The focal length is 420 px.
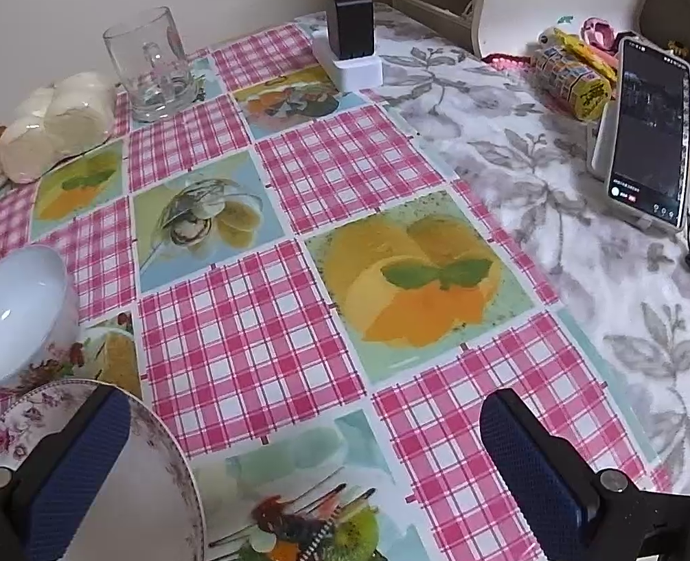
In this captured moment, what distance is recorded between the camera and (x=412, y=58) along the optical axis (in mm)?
437

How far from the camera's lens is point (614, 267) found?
0.254 meters

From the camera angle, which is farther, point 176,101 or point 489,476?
point 176,101

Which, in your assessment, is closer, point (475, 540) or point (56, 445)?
point (56, 445)

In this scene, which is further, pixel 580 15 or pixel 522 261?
pixel 580 15

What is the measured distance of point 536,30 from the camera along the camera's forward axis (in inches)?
16.98

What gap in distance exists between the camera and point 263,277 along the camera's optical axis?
277mm

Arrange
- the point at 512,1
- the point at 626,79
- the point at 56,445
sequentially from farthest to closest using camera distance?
the point at 512,1
the point at 626,79
the point at 56,445

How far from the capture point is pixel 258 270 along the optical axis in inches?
11.04

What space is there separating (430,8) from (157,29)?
39.0cm

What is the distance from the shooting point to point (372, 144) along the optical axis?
346mm

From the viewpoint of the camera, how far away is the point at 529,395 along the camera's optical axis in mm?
214

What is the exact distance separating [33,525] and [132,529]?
0.166 metres

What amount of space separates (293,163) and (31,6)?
1.582 feet

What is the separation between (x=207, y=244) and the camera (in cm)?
30.0

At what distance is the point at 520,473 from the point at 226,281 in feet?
0.759

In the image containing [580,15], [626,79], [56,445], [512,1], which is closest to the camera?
[56,445]

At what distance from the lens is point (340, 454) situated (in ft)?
0.680

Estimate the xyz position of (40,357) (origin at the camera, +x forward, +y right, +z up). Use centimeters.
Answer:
(19.7, -17.6, -4.7)

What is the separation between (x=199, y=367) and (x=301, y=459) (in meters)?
0.086

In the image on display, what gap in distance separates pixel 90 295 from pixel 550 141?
0.410 m

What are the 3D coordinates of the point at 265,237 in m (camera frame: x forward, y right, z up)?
(0.297, -0.057, 0.031)

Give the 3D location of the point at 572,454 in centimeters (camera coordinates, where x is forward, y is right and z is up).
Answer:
(7.7, 5.0, -3.8)
